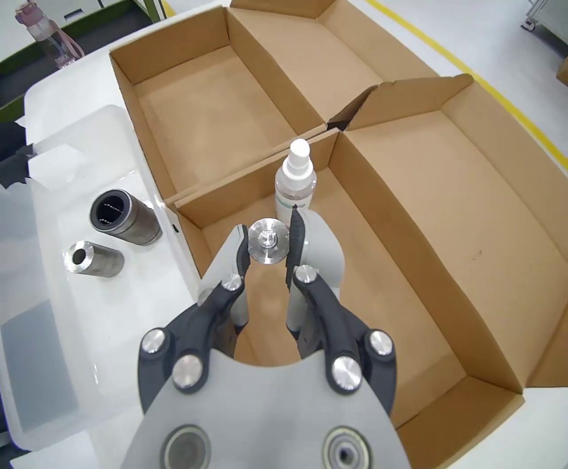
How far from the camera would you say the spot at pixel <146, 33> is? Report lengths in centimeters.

Roughly 32.7 cm

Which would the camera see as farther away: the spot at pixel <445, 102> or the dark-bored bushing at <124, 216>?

The spot at pixel <445, 102>

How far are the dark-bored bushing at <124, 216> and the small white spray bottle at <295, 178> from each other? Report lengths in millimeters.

Roughly 187 mm

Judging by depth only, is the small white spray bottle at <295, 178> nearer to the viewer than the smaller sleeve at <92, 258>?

Yes

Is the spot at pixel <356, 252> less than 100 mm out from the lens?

No

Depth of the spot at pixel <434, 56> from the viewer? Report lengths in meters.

Roughly 1.231 m

